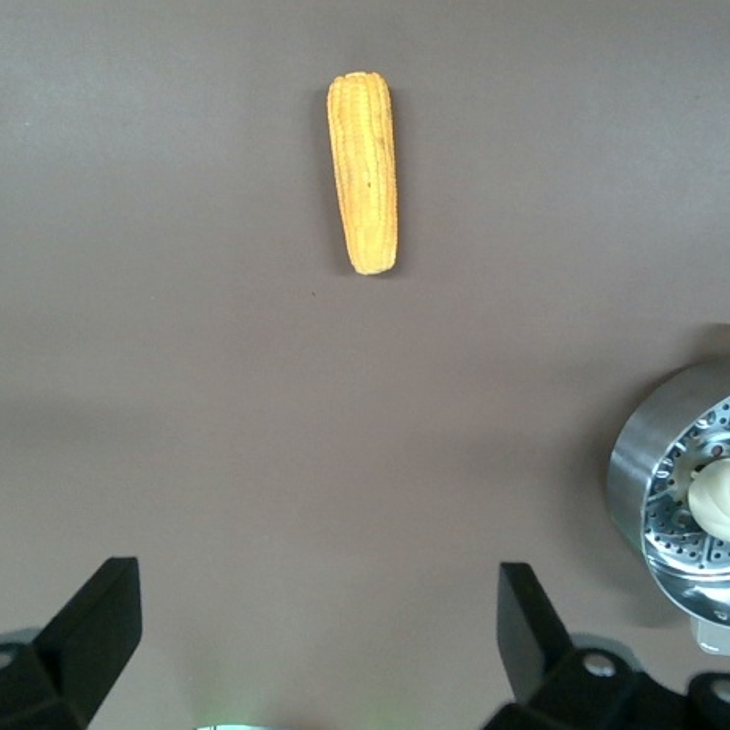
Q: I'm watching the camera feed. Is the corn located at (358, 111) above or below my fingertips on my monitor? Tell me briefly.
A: In the picture, the corn located at (358, 111) is above the fingertips.
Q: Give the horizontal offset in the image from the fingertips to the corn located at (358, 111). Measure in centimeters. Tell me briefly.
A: 0.9 cm to the right or so.
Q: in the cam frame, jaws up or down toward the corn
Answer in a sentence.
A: Shift up.
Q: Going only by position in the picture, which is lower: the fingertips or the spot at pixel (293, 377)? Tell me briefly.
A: The fingertips are lower in the picture.
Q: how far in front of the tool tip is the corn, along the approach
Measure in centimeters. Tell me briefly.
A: 32.7 cm along the approach axis.
